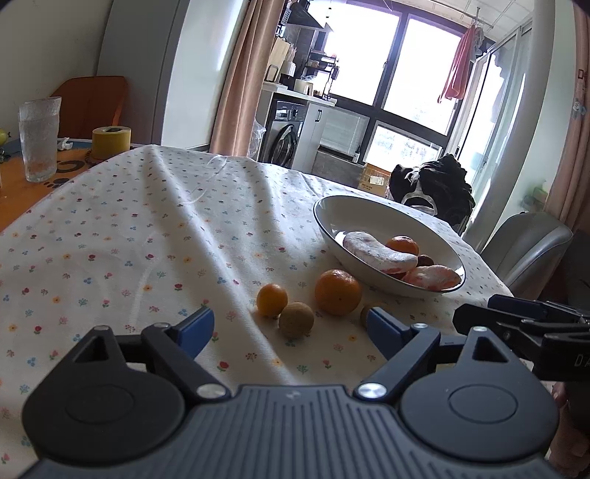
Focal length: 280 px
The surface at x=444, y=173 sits 111.5 cm from the camera.
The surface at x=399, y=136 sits 252.1 cm from the camera.
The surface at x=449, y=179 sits 110.6 cm from the camera.
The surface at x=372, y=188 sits 241.6 cm from the camera.
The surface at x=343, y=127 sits 270.6 cm from the camera.
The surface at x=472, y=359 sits 6.4 cm from the camera.
